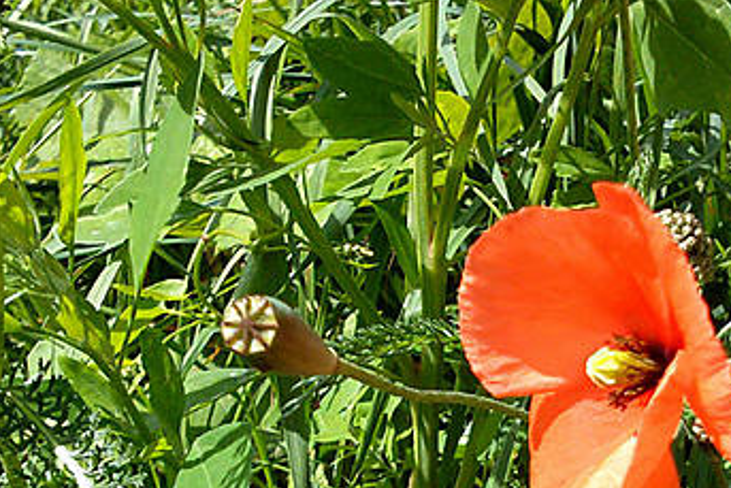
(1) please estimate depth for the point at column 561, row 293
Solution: 372 mm
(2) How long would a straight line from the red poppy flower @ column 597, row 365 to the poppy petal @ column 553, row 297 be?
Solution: 11 mm
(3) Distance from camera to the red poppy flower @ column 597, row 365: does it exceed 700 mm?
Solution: nope
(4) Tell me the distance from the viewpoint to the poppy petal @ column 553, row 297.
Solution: 372 mm
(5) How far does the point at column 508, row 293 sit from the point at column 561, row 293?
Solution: 8 mm
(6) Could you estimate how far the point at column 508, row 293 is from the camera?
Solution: 369 mm
